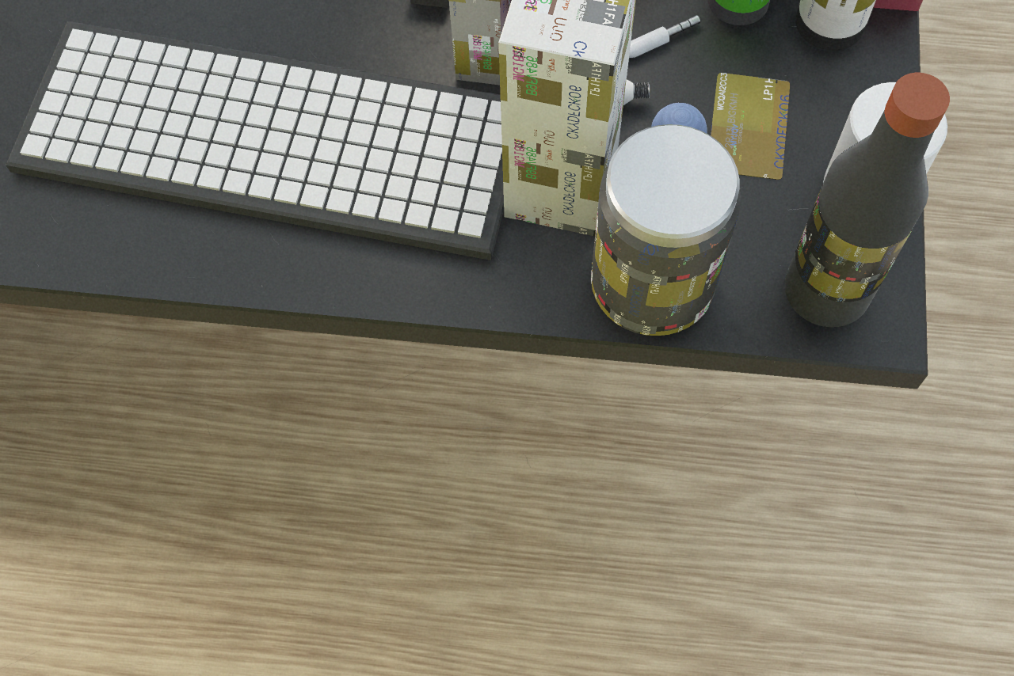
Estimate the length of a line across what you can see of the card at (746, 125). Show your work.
Real span ≈ 5.4 cm
Edges: (712, 122), (785, 130)
Span in the image = √((785 − 712)² + (130 − 122)²) = 73 px
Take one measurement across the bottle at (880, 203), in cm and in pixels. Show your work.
Real span ≈ 5.8 cm
Edges: (826, 176), (916, 221)
Span in the image = √((916 − 826)² + (221 − 176)²) = 101 px
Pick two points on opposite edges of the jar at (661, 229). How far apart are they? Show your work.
Real span ≈ 8.2 cm
Edges: (597, 223), (731, 237)
Span in the image = √((731 − 597)² + (237 − 223)²) = 135 px
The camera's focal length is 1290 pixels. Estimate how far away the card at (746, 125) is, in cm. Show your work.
Distance from the camera = focal length × real span ÷ span in the image = 1290 × 5.4 ÷ 73 = 95.4 cm
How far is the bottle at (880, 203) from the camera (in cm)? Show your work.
Distance from the camera = focal length × real span ÷ span in the image = 1290 × 5.8 ÷ 101 = 74.1 cm
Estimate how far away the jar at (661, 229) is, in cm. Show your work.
Distance from the camera = focal length × real span ÷ span in the image = 1290 × 8.2 ÷ 135 = 78.4 cm
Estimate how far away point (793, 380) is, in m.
1.62
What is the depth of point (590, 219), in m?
0.89
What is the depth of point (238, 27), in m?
0.99
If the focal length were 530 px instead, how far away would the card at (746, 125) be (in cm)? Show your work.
Distance from the camera = focal length × real span ÷ span in the image = 530 × 5.4 ÷ 73 = 39.2 cm
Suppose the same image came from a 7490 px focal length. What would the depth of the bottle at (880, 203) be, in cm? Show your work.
Distance from the camera = focal length × real span ÷ span in the image = 7490 × 5.8 ÷ 101 = 430.1 cm
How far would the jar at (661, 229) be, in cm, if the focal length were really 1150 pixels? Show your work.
Distance from the camera = focal length × real span ÷ span in the image = 1150 × 8.2 ÷ 135 = 69.9 cm
